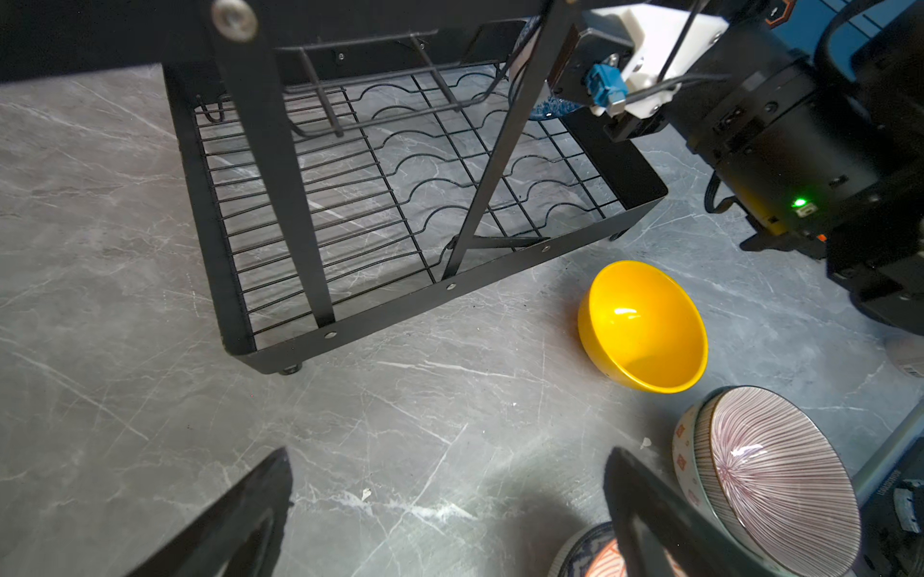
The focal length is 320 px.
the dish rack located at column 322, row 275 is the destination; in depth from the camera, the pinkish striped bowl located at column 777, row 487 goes closer
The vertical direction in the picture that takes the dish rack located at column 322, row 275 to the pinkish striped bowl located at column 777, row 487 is down.
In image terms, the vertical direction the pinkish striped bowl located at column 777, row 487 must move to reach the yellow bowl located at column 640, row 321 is up.
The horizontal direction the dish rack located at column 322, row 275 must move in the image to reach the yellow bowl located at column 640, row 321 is right.
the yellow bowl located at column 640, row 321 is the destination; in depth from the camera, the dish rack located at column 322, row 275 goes farther
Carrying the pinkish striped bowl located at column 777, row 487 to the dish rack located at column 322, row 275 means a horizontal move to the left in the frame.
